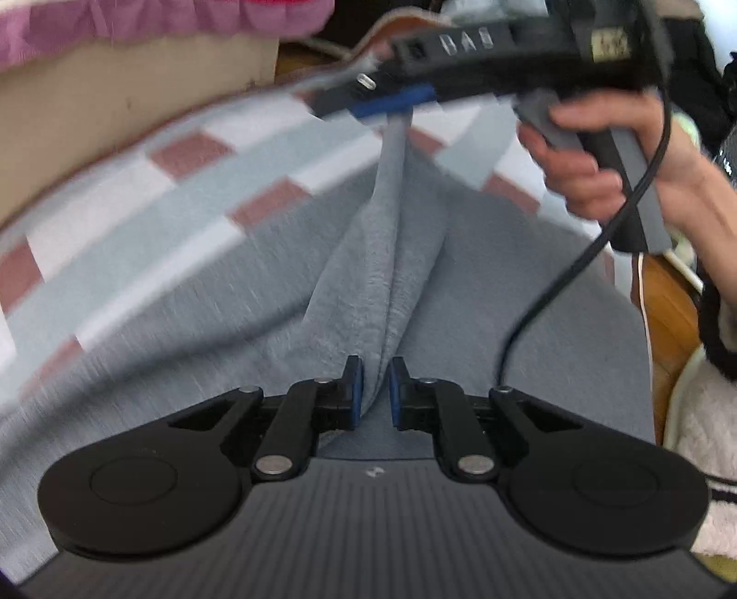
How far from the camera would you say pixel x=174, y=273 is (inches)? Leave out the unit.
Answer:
7.3
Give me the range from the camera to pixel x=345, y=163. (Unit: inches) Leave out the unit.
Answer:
12.0
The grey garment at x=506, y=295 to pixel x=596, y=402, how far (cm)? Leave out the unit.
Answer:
9.7
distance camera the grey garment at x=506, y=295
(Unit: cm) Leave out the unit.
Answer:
21.8
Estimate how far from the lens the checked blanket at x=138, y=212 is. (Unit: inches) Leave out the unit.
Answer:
8.3
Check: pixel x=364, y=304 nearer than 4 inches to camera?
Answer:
no
